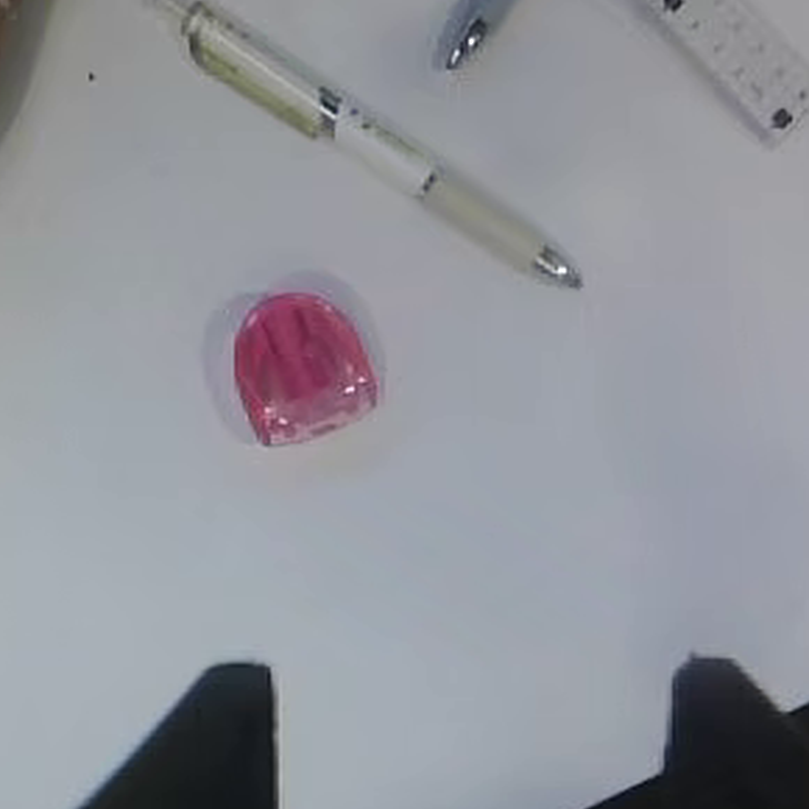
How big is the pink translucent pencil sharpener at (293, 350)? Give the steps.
Real size ~ 4.2 cm
Edges: (272, 297), (327, 434)
Apparent size = sqrt((327 - 272)**2 + (434 - 297)**2) = 148 px
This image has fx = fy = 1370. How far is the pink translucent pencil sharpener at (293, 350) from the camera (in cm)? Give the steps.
Distance from the camera = focal length * real size / apparent size = 1370 * 4.2 / 148 = 38.9 cm
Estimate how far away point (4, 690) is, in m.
0.379
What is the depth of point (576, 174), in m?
0.419
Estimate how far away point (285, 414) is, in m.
0.383
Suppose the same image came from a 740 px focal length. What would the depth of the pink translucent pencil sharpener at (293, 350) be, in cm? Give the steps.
Distance from the camera = focal length * real size / apparent size = 740 * 4.2 / 148 = 21.0 cm
